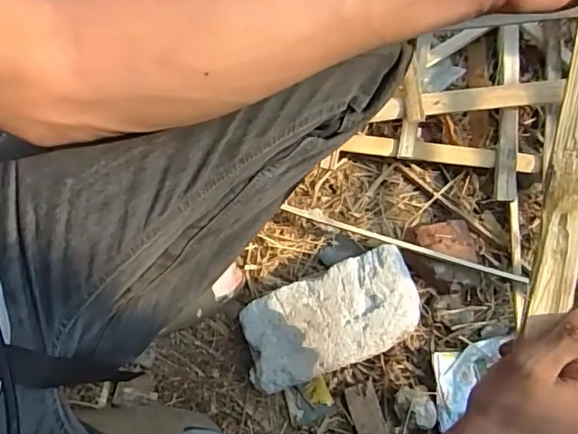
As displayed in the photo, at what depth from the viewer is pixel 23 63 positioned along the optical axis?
0.25 metres

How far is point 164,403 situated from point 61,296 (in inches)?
10.00

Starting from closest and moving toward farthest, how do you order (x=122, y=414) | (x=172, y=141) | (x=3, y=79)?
1. (x=3, y=79)
2. (x=172, y=141)
3. (x=122, y=414)

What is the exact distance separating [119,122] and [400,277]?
363mm

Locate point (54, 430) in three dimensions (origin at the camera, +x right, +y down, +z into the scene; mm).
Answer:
(-171, 156, 376)

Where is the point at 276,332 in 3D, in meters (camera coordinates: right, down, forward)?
(-0.014, 0.127, 0.561)

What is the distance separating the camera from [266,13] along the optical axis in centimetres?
27.3

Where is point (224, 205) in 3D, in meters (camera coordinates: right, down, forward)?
(-0.050, -0.009, 0.402)

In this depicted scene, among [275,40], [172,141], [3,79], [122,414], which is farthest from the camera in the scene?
[122,414]

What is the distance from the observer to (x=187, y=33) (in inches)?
10.63

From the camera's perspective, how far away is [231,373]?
604 millimetres

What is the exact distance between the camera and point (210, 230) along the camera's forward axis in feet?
1.38

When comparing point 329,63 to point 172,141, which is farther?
point 172,141

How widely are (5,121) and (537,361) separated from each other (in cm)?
33.2

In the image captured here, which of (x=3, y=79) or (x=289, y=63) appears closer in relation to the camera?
(x=3, y=79)

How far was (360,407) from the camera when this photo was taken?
0.57 m

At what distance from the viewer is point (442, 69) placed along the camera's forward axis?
2.257 ft

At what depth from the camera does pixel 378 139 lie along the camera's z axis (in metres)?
0.63

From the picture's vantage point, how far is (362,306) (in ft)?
1.82

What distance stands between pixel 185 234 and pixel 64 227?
0.298ft

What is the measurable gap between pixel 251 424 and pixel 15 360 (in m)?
0.30

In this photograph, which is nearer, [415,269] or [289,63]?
[289,63]

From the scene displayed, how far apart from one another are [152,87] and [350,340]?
0.36 m
